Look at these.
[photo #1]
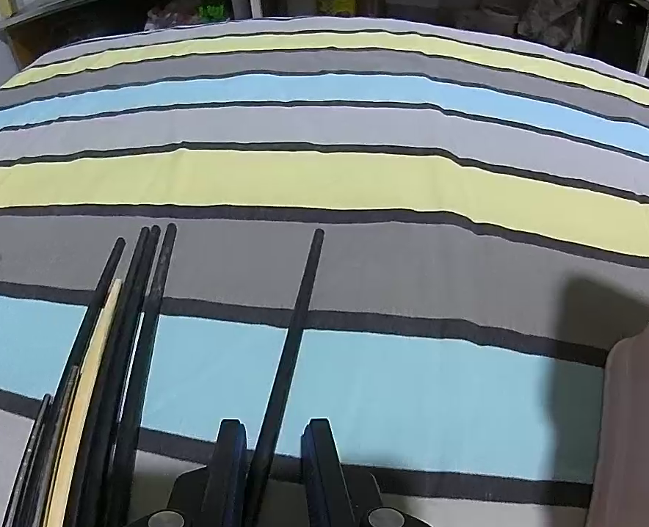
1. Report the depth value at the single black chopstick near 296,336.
14.5 centimetres
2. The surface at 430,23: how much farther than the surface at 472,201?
100.4 centimetres
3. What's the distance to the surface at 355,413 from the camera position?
12.6 centimetres
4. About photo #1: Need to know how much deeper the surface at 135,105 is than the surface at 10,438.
16.0 centimetres
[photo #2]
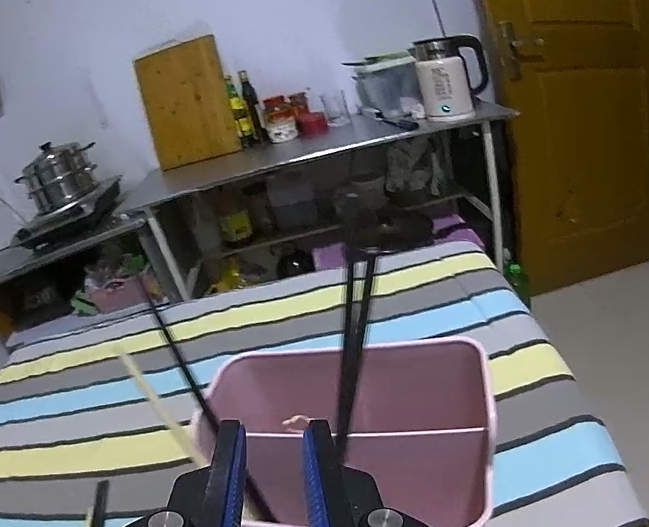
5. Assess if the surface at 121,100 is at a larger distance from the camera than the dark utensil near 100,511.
Yes
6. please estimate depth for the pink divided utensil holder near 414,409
24.3 centimetres
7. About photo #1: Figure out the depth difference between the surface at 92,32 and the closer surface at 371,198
88.2 centimetres
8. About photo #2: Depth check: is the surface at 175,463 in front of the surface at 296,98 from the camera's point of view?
Yes
